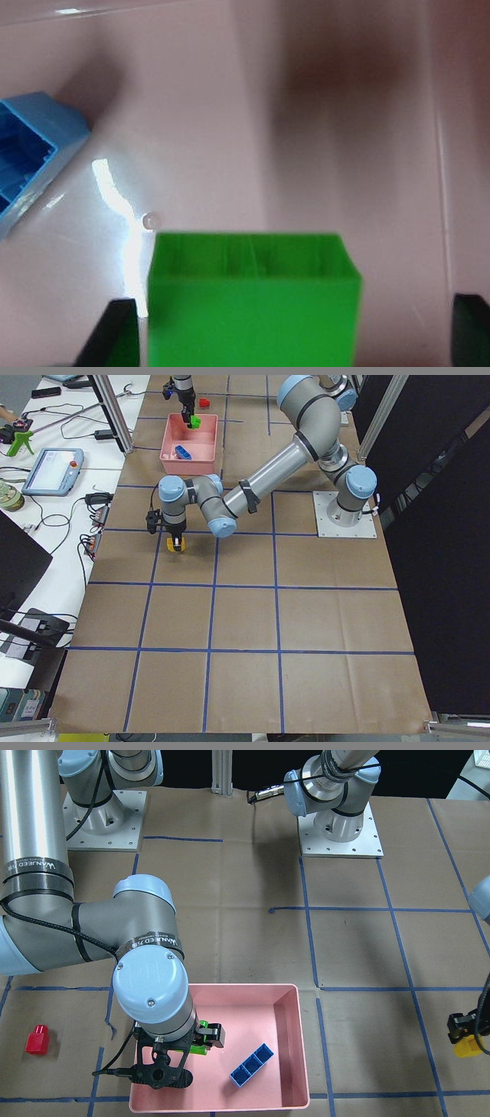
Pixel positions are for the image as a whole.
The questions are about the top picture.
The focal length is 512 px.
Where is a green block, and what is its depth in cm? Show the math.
Location: (253, 304)
Opposite edges: (149, 310), (358, 310)
Size in the image = 358 - 149 = 209 px
Physical size ≈ 5.9 cm
Distance from the camera = focal length × physical size / size in the image = 512 × 5.9 / 209 = 14.5 cm
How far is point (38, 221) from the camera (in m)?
0.28
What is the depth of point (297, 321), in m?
0.14
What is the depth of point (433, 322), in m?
0.28
